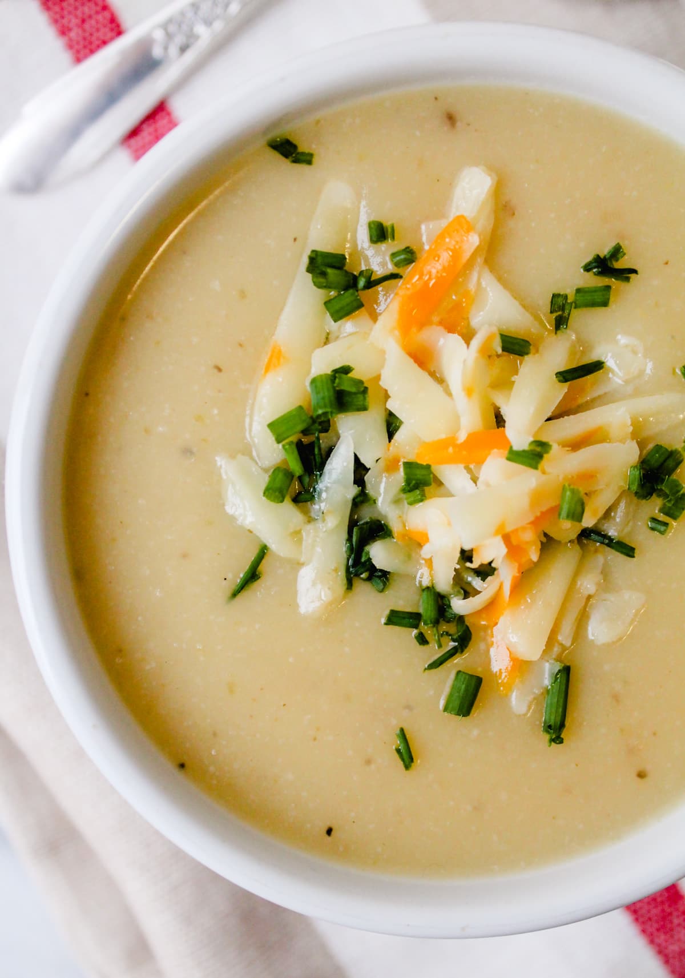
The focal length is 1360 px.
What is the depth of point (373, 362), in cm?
21.0
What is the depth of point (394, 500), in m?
0.21
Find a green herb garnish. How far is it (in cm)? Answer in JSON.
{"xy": [556, 705], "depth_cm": 21.8}
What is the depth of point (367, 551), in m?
0.22
